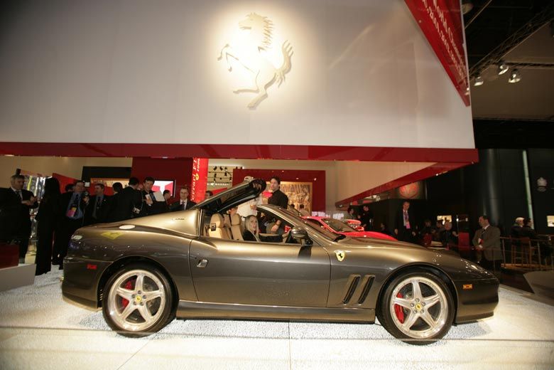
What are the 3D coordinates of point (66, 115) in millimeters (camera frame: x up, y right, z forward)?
(1239, -3769, 4957)

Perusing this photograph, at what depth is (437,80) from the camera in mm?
5016

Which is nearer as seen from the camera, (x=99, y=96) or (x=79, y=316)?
(x=79, y=316)

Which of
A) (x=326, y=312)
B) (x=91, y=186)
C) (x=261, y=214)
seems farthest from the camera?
(x=91, y=186)

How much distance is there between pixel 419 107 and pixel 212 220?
425cm

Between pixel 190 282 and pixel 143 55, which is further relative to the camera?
pixel 143 55

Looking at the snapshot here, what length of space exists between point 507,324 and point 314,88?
412 cm

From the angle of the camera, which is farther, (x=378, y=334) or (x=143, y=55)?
(x=143, y=55)

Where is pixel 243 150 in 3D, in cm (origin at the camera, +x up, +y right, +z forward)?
(59, -58, 474)

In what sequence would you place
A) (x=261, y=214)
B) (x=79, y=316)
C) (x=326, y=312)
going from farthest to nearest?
(x=261, y=214) > (x=79, y=316) > (x=326, y=312)

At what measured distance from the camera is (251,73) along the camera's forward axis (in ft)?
16.5

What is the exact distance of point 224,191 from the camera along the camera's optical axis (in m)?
2.65

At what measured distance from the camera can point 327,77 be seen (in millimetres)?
4977

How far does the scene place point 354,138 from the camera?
15.7 feet

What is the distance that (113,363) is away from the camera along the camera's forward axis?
1604mm

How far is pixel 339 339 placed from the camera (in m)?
2.09

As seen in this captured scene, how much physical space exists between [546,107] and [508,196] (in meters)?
3.60

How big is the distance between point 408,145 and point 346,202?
24.0 ft

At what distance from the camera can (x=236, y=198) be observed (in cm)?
279

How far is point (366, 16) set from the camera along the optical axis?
518 cm

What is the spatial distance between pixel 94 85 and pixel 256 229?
4313 millimetres

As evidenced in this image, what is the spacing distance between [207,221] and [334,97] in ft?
11.2

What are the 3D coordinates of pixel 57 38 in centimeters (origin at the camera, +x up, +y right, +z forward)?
(279, -419, 529)
